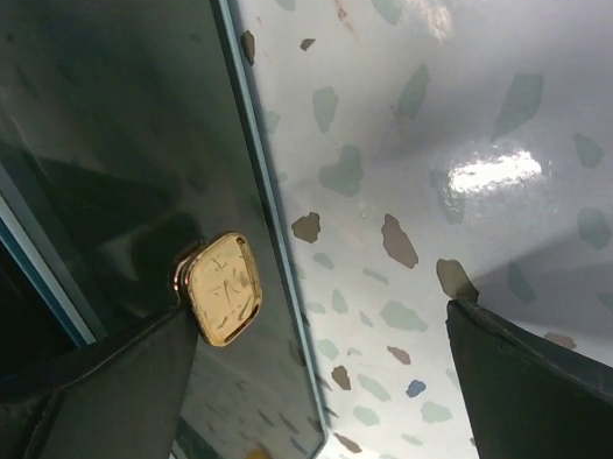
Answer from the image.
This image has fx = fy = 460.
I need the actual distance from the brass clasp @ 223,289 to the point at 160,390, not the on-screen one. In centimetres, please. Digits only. 3.7
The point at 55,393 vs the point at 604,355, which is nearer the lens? point at 55,393
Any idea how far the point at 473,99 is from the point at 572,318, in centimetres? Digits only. 6.8
